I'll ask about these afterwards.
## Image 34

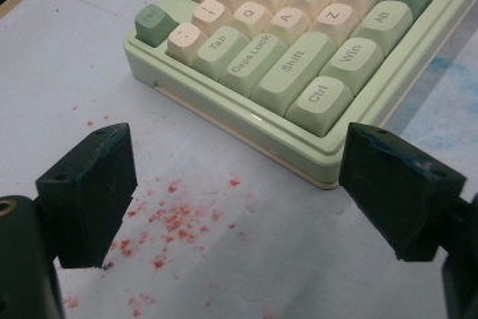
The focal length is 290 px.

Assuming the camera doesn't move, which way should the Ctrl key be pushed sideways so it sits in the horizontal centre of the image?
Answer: left
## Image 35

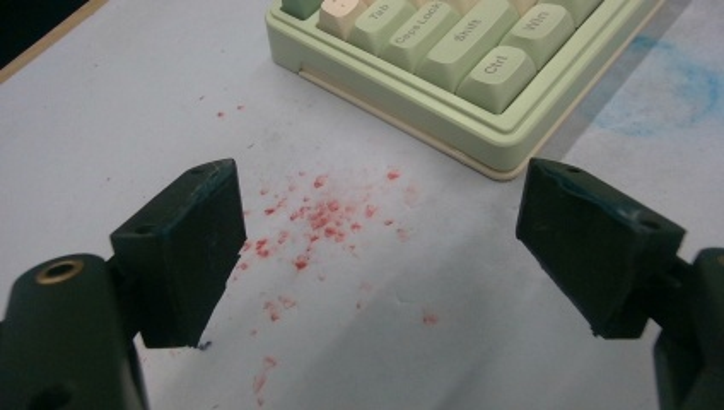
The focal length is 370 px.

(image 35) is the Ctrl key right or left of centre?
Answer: right
